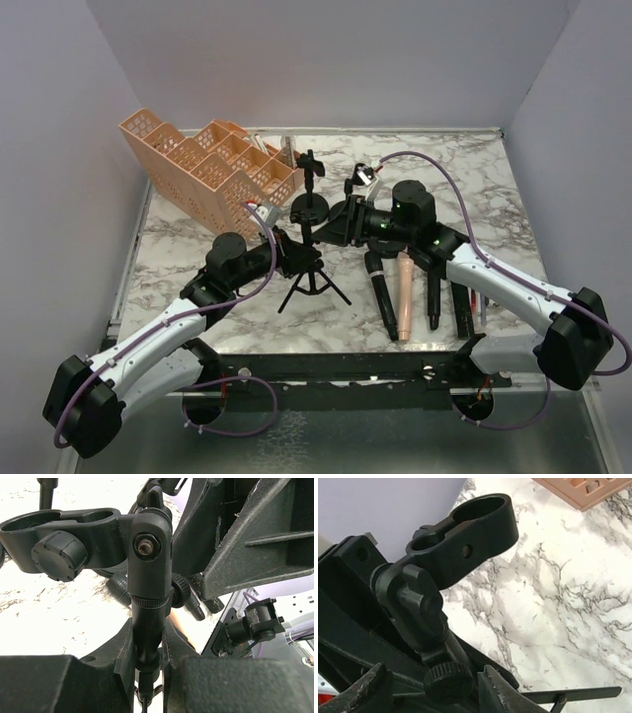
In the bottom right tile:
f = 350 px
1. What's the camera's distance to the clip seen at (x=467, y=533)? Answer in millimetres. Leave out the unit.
142
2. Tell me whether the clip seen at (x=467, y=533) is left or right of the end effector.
right
